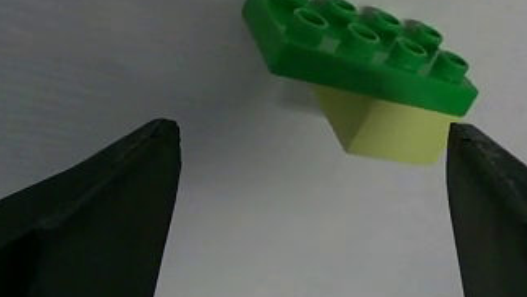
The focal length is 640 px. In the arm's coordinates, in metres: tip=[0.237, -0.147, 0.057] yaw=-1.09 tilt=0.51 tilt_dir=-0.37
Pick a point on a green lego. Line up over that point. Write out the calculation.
Green lego: pixel (315, 39)
Going straight down, the gripper lands at: (255, 43)
Error right in the image ≈ 0.008 m
Error up in the image ≈ 0.015 m
Image right, in the arm's axes = (cos(yaw), sin(yaw)) = (cos(-1.09), sin(-1.09)) = (0.462, -0.887)
Image up, in the arm's axes = (-sin(yaw), cos(yaw)) = (0.887, 0.462)
Move = error right × image right + error up × image up = 0.008 × (0.462, -0.887) + 0.015 × (0.887, 0.462) = (0.017, 0.000) m
Target = tip + move = (0.237, -0.147) + (0.017, 0.000) = (0.254, -0.147) m
Length of the move = √(0.017² + 0.000²) = 0.017 m
Lined up already (within 0.02 m)? 0.017 < 0.02, so yes
